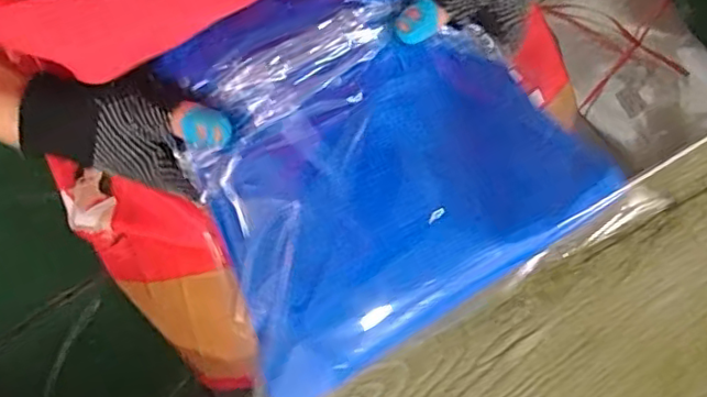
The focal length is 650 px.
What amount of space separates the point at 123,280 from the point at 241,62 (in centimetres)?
23.4

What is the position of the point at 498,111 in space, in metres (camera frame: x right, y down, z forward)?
(0.074, -0.045, 0.330)

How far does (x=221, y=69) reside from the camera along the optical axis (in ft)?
1.149

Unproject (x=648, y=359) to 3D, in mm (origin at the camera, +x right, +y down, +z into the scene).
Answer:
(178, 97, 398)

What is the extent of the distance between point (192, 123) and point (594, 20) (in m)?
0.669

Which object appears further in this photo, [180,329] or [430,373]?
[180,329]

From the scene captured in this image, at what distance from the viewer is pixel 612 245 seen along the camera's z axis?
40.0 centimetres

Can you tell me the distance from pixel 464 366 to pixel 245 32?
233 mm

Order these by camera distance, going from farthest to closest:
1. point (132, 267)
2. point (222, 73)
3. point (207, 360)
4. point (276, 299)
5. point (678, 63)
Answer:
1. point (678, 63)
2. point (132, 267)
3. point (207, 360)
4. point (222, 73)
5. point (276, 299)

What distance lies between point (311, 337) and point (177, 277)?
0.573 ft

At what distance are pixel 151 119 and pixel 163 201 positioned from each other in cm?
10.0

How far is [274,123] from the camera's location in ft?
1.104

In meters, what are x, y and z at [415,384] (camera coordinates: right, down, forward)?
(0.037, 0.110, 0.397)

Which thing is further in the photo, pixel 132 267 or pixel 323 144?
pixel 132 267

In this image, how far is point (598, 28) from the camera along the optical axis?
2.758ft

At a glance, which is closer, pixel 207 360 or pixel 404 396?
pixel 404 396

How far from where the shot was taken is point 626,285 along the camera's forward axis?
1.316 feet

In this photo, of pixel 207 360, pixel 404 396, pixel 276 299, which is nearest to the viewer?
pixel 276 299

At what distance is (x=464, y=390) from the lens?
15.64 inches

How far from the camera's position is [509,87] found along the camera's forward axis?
1.107 feet

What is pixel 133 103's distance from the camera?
351 mm

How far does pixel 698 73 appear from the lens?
81.6 centimetres

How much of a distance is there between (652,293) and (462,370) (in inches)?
4.97
